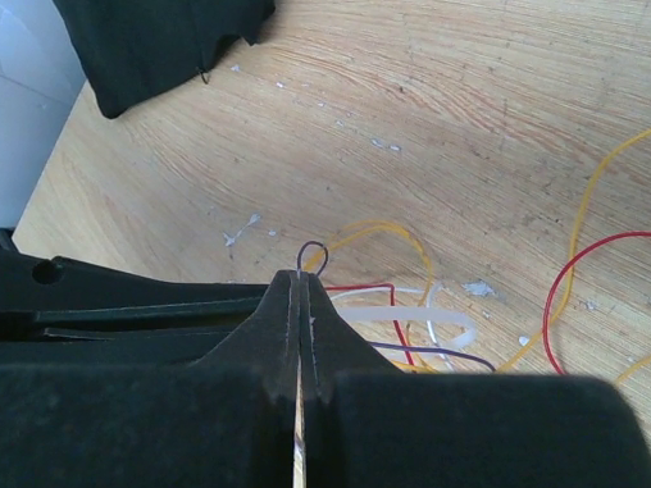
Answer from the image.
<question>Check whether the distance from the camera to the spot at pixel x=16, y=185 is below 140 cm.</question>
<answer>Yes.</answer>
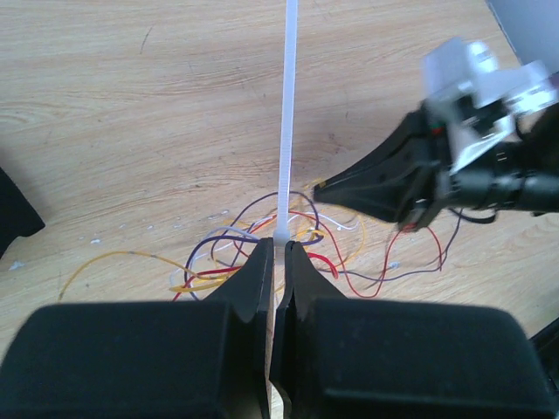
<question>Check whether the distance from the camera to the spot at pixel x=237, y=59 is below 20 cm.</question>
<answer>No.</answer>
